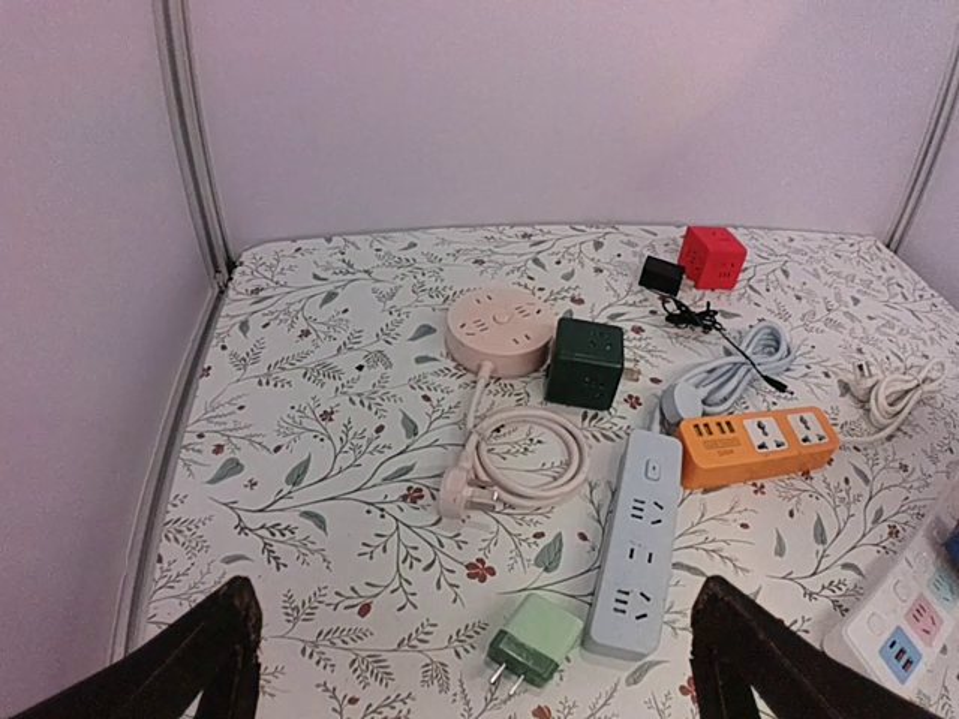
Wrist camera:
**If the dark green cube adapter @ (585, 373) were removed, would the number of items to the left of the gripper, from the camera's view, go down?**
no

**If a pan meant to centre the orange power strip @ (760, 445) went the wrong way, which edge of the view would the orange power strip @ (760, 445) drift toward, right or left?**
right

**Imagine looking back at the camera from the far side of the scene. Would the orange power strip @ (760, 445) be on your left or right compared to the dark green cube adapter @ (585, 373)?**
left

**With y measured downward from the top of the image, whose center has the higher y number, the orange power strip @ (760, 445) or the grey power strip @ (624, 625)?**
the grey power strip

**With focus locked on the dark green cube adapter @ (585, 373), does the grey power strip @ (624, 625) sit in front of the focus or behind the focus?**
in front of the focus

